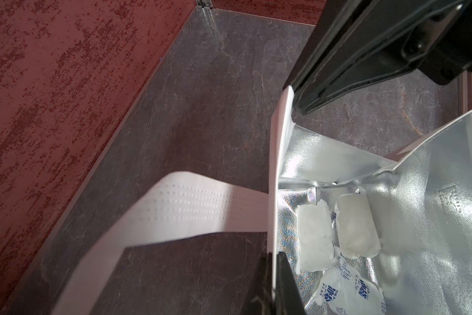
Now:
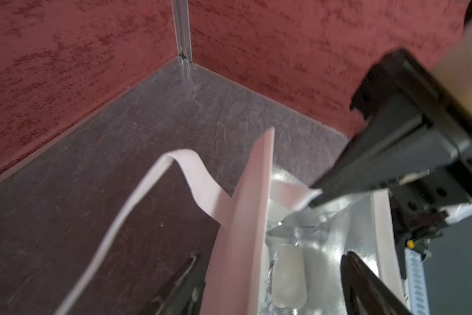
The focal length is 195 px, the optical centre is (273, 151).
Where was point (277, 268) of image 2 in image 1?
[341, 221]
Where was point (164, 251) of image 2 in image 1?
hidden
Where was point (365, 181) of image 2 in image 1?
moved
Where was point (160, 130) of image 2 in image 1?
[198, 96]
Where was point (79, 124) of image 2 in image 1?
[131, 107]
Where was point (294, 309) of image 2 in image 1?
[368, 257]
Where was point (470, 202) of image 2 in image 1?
moved
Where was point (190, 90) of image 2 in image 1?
[217, 42]
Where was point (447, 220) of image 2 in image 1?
out of view
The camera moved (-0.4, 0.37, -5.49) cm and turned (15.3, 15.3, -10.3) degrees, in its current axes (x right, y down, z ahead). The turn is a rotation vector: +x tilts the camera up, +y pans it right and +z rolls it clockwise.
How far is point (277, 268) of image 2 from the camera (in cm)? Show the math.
Match in image 1: (341, 221)
Lens distortion: small, but non-square pixels can throw off triangulation
Depth ≈ 35.0 cm
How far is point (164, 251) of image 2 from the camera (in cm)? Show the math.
Match in image 1: hidden, so can't triangulate
Depth ≈ 35.0 cm
